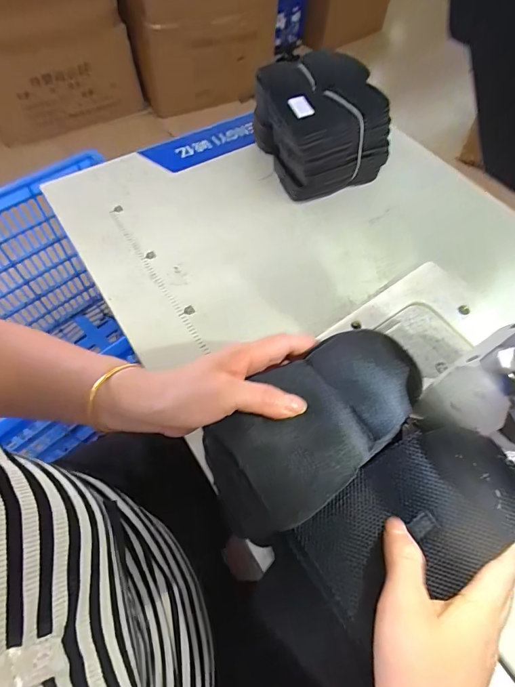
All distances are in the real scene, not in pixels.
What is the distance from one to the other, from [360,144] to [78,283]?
31.88 inches

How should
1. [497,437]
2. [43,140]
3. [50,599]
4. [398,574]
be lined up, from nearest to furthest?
[50,599] < [398,574] < [497,437] < [43,140]

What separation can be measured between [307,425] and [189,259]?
0.924 feet

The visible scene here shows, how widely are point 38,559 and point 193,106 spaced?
2.324 metres

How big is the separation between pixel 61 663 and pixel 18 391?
21.4 cm

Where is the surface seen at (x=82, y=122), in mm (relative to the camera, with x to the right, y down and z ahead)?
(-869, -1094, 1886)

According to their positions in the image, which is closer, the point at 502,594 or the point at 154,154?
the point at 502,594

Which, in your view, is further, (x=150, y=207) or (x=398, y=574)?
(x=150, y=207)

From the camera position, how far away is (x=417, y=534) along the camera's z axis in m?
0.252

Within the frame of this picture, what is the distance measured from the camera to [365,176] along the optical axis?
53.8cm

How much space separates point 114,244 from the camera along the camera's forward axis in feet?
1.567

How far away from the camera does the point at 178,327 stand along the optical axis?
1.391 ft

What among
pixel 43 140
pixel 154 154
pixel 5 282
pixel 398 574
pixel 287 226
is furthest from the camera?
pixel 43 140

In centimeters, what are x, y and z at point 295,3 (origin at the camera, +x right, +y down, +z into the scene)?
(20.4, -184.5, 206.4)

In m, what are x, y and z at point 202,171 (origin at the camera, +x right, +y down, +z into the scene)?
(-0.081, -0.254, 0.559)

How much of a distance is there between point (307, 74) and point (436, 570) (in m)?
0.574

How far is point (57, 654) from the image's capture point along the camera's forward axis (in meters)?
0.166

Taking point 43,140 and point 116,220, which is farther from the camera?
point 43,140

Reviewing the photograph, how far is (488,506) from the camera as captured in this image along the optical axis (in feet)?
0.805

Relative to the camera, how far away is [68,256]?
94.2 cm

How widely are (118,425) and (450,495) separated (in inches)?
9.51

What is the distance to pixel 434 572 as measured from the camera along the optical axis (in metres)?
0.244

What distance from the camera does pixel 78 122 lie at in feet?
6.252
